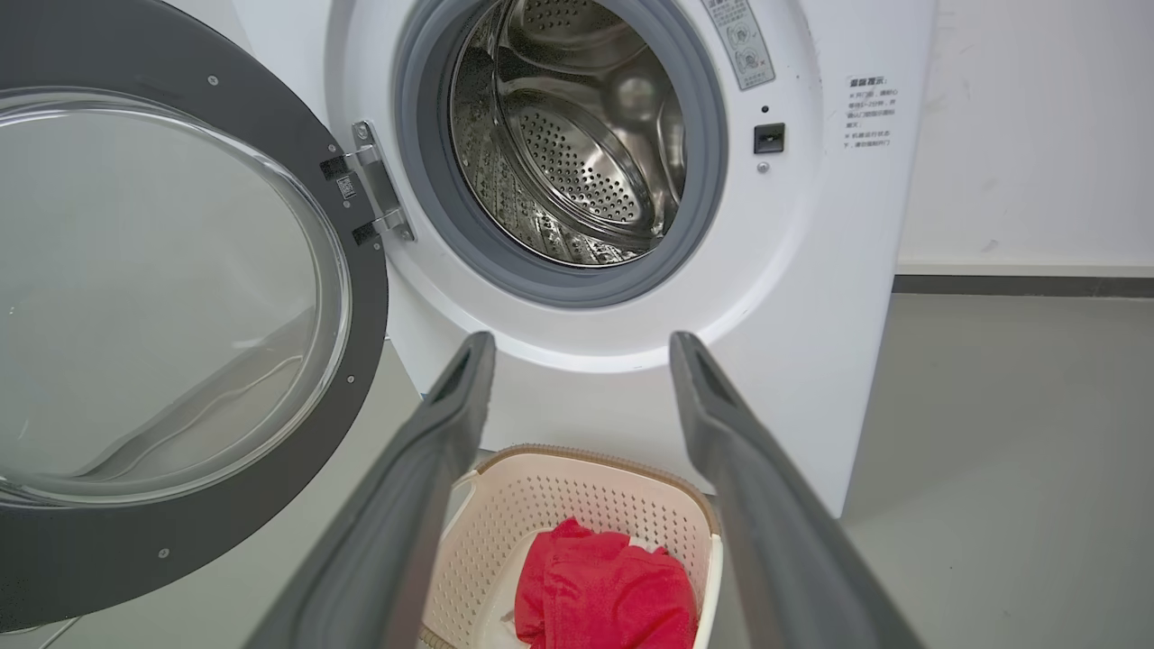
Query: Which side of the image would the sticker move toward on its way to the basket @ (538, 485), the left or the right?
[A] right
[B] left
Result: [B]
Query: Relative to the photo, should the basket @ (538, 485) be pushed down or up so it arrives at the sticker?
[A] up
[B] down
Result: [A]
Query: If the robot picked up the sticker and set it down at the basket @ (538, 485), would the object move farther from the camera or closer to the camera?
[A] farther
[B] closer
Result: [A]
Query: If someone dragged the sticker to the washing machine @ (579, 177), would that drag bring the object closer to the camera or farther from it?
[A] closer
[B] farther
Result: [B]
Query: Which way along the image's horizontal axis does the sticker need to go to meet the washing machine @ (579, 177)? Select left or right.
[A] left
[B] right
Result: [A]
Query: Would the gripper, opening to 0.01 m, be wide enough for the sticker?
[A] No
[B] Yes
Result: [A]
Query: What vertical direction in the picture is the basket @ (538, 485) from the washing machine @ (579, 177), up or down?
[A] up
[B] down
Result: [B]
